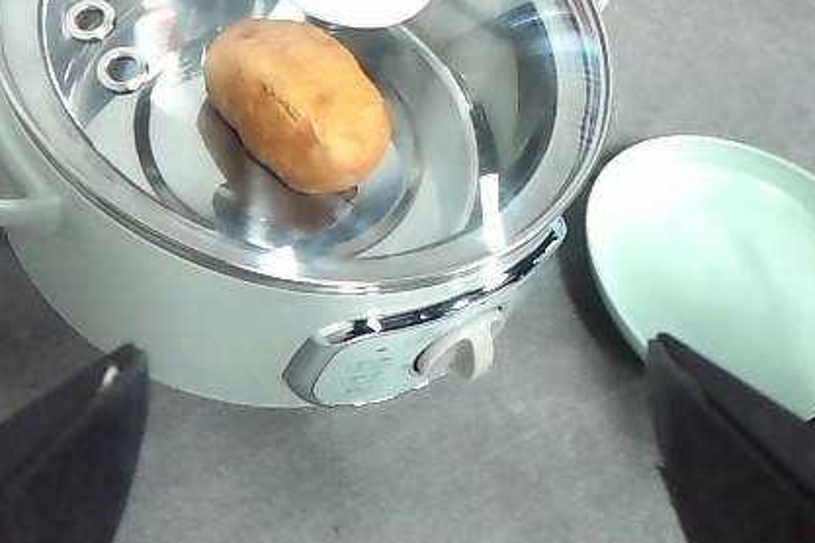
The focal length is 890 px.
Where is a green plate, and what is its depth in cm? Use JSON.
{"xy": [726, 249], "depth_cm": 52.3}
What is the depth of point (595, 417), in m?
0.440
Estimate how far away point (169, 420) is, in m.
0.382
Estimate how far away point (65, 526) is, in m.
0.099
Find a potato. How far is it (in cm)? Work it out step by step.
Location: (292, 90)
Opposite edges: (237, 22), (361, 181)
Apparent size = √((361 − 237)² + (181 − 22)²) = 202 px
Physical size ≈ 9.1 cm
Depth = focal length × physical size ÷ apparent size = 890 × 9.1 ÷ 202 = 40.1 cm
